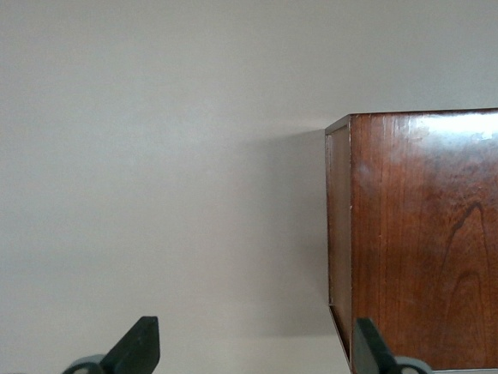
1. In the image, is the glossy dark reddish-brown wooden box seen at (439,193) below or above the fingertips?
Above.
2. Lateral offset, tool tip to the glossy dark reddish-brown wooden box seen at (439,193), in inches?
Right 8 inches.
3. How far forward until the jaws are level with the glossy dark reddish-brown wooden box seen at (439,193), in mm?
254 millimetres.
